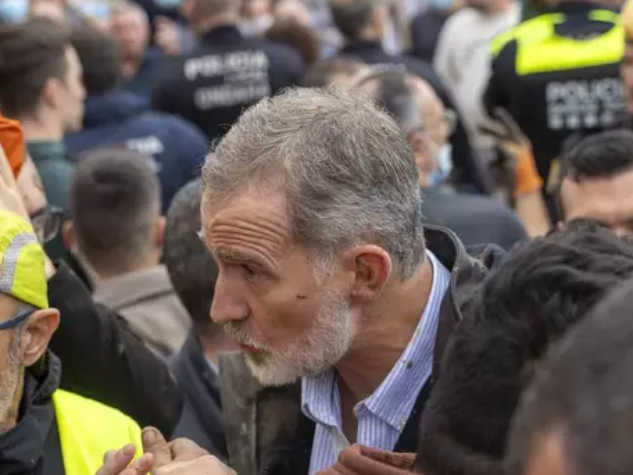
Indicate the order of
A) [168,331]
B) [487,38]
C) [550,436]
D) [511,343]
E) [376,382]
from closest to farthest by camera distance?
[550,436], [511,343], [376,382], [168,331], [487,38]

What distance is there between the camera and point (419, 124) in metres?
5.42

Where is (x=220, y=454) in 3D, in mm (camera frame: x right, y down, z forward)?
(-279, 629, 3946)

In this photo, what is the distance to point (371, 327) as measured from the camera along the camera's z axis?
2.87m

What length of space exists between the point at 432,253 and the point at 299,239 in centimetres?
47

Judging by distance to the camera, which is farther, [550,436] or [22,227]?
[22,227]

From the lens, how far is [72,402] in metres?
3.45

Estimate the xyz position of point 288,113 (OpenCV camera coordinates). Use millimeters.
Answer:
(-60, -260, 2861)

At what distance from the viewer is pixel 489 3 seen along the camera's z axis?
10.3 meters

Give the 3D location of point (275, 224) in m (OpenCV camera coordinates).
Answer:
(-0.08, -0.03, 2.76)

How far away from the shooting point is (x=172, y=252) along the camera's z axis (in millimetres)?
4418

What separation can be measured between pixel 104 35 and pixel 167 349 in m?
3.51

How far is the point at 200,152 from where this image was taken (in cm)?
694

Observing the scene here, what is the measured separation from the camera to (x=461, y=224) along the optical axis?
4806 millimetres

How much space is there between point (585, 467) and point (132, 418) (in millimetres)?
2804

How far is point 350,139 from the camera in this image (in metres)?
2.80

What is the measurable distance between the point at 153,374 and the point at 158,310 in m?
1.05

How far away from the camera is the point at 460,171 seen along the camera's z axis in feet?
24.7

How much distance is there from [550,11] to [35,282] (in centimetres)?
477

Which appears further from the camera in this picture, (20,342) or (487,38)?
(487,38)

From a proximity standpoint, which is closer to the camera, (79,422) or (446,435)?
(446,435)

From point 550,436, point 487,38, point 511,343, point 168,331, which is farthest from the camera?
point 487,38

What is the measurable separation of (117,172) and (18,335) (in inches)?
70.8
